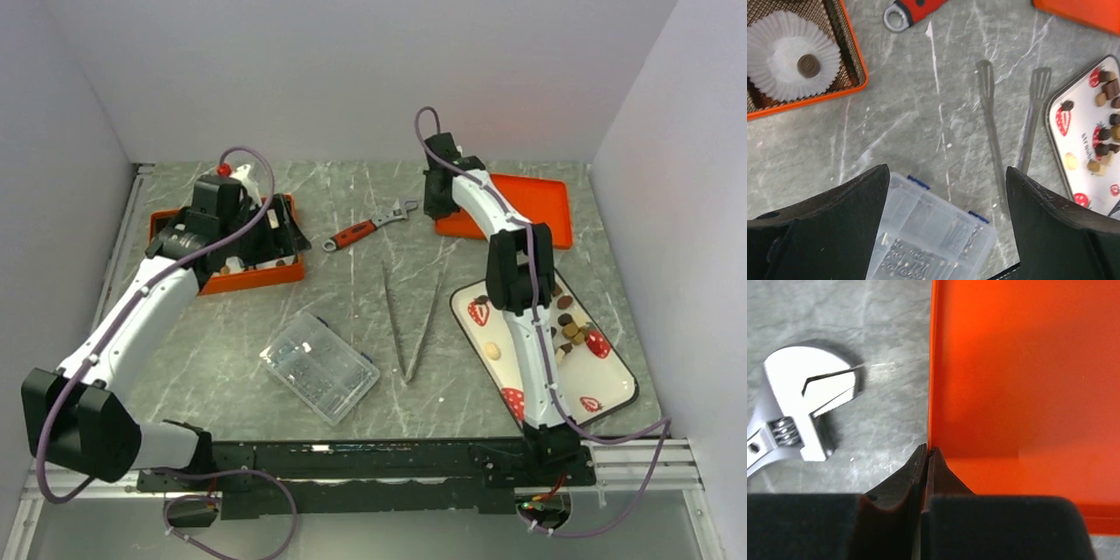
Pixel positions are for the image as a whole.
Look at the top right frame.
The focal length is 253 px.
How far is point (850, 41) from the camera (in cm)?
25.5
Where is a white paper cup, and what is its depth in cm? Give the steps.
Pixel: (774, 44)
Opposite edges: (759, 89), (817, 26)
Span in the image = √((817 − 759)² + (89 − 26)²) = 86 px
Actual span ≈ 8.4 cm
Distance from the camera = focal length × actual span / span in the image = 253 × 8.4 / 86 = 24.7 cm
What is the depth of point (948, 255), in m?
0.361
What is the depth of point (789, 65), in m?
0.264
